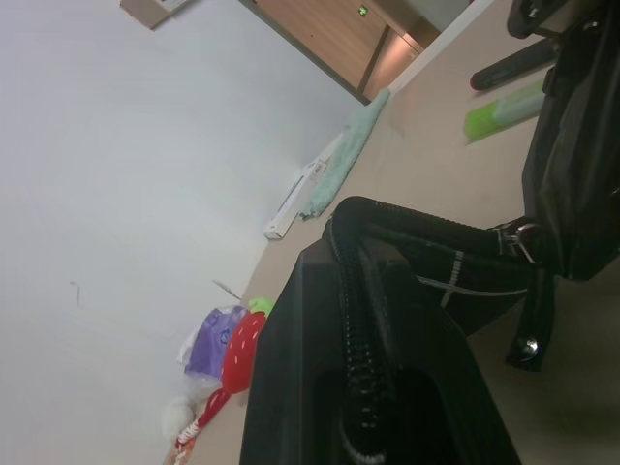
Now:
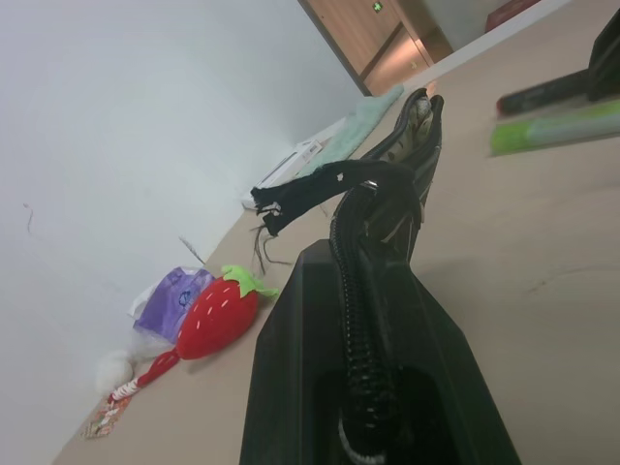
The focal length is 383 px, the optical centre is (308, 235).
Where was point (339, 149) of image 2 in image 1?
[340, 164]
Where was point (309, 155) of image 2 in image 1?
[316, 176]
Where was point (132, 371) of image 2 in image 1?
[192, 414]
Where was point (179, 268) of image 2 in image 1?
[216, 310]
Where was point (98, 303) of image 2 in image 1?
[151, 357]
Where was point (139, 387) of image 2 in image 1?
[200, 427]
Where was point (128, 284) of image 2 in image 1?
[174, 333]
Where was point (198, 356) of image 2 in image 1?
[242, 389]
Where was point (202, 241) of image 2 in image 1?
[234, 279]
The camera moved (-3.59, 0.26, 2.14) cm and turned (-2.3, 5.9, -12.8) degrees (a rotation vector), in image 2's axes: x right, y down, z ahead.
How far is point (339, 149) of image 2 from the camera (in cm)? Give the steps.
Same point in image 1: (340, 164)
Lens distortion: small
With the camera's turn undone = (340, 164) rotated by (2.3, -5.9, 12.8) degrees = (318, 153)
Parallax in x = 318 − 339 = -21 px
Pixels from centre = 318 − 308 = 10 px
Depth = (focal length × move right − pixels from centre × move ahead) / parallax = (383 × (-3.59) − 10 × 2.14) / (-21) = (-1374.97 − 21.4) / (-21) = -1396.37 / (-21) = 66.5 cm
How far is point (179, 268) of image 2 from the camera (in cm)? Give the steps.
Same point in image 1: (216, 310)
Lens distortion: small
With the camera's turn undone = (216, 310) rotated by (2.3, -5.9, 12.8) degrees = (161, 269)
Parallax in x = 161 − 179 = -18 px
Pixels from centre = 161 − 308 = -147 px
Depth = (focal length × move right − pixels from centre × move ahead) / parallax = (383 × (-3.59) − (-147) × 2.14) / (-18) = (-1374.97 − (-314.58)) / (-18) = -1060.39 / (-18) = 58.9 cm
